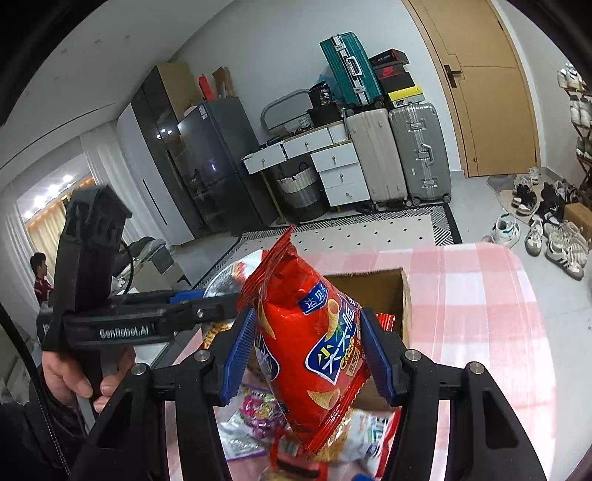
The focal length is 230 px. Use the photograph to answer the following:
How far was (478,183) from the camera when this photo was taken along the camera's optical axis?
1.714 m

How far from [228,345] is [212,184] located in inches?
108.17

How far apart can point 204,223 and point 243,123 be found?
1.555 m

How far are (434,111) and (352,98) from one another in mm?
714

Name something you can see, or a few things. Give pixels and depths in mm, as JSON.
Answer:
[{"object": "red bag", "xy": [315, 333], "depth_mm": 94}, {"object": "dark refrigerator", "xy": [215, 163], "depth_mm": 2228}, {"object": "teal suitcase", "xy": [350, 70], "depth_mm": 1436}]

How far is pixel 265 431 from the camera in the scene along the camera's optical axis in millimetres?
251

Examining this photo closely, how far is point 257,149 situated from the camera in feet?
7.126

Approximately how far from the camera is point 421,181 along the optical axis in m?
1.708

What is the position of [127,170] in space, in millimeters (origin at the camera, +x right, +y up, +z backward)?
(-3208, 1537, -2903)

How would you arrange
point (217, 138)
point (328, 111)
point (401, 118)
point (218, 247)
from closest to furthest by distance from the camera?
1. point (401, 118)
2. point (328, 111)
3. point (217, 138)
4. point (218, 247)

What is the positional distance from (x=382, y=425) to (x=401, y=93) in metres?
2.145

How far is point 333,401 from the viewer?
0.299ft

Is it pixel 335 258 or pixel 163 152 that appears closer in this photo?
pixel 335 258

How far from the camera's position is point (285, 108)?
6.676 feet

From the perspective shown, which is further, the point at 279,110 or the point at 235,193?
the point at 235,193

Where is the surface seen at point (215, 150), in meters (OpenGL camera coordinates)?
(-0.980, 1.136, -2.120)

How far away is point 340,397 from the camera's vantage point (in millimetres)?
95

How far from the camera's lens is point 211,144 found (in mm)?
2085
